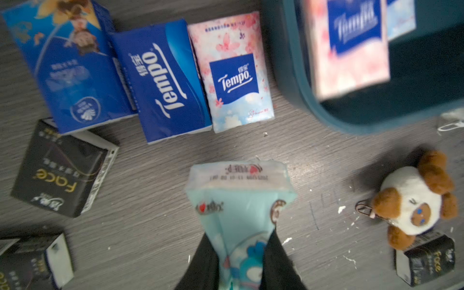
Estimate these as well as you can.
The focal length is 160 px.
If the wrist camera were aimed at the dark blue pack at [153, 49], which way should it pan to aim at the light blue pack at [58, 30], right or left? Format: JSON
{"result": "left"}

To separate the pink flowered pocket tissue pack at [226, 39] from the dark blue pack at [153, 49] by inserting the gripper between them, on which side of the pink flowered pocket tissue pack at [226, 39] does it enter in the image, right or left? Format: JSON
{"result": "left"}

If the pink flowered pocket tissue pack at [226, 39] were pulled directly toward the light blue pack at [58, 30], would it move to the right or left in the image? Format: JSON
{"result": "left"}

